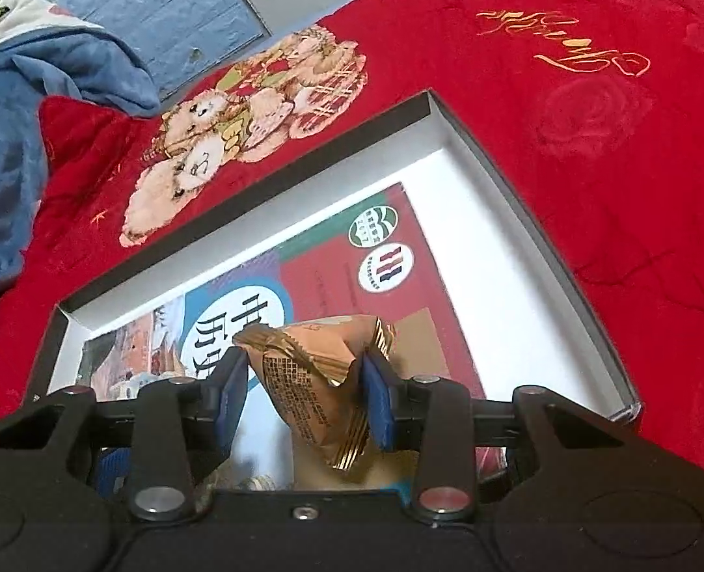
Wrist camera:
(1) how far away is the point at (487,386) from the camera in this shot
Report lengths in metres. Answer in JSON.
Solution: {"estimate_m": 0.175}
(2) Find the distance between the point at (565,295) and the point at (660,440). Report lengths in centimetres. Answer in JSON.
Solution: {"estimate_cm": 6.2}
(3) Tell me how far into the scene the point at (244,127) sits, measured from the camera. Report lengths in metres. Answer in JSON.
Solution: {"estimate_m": 0.467}
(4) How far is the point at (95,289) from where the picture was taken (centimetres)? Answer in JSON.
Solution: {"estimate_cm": 32.6}
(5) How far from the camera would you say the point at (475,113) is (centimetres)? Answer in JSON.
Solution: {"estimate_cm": 28.6}
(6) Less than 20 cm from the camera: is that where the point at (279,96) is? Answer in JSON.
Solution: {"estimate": false}
